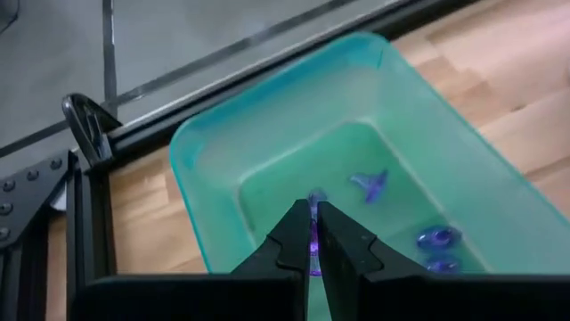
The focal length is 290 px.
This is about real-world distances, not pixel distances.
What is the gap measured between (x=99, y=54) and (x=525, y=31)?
2.023 metres

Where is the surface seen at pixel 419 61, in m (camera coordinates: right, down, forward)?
(0.099, -0.077, 0.217)

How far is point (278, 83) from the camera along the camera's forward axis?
0.528ft

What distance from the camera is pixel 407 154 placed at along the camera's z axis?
0.614 ft

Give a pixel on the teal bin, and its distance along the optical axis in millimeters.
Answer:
(215, 152), 182 millimeters

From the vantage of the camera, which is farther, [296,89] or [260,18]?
[260,18]

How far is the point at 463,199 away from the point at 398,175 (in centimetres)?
3.9

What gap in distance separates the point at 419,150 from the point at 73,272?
236mm

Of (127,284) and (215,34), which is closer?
(127,284)

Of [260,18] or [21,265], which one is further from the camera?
[260,18]

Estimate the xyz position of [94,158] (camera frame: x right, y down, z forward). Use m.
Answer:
(-0.140, -0.004, 0.208)

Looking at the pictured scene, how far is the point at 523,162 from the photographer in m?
0.170

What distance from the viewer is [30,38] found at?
1.918 m

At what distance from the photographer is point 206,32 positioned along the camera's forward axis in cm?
157.5

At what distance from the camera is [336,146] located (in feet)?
0.658

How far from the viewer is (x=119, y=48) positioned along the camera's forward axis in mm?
1675

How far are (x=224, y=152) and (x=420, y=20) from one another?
183 mm

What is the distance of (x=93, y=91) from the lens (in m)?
1.548
